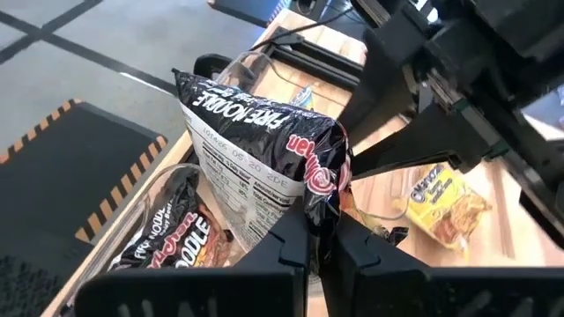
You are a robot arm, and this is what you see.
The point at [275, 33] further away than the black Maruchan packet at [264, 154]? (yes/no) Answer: yes
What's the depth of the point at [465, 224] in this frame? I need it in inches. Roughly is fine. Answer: The point at [465, 224] has a depth from the camera of 16 inches.
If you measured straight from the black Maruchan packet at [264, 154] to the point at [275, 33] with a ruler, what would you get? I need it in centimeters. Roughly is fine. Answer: From the black Maruchan packet at [264, 154] to the point at [275, 33] it is 51 centimeters.
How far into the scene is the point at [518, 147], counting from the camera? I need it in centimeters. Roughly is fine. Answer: Relative to the camera, the point at [518, 147] sits at a depth of 12 centimeters.
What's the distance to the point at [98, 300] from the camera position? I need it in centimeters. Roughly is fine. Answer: The point at [98, 300] lies at roughly 4 centimeters from the camera.
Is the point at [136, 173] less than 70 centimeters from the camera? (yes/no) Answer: no
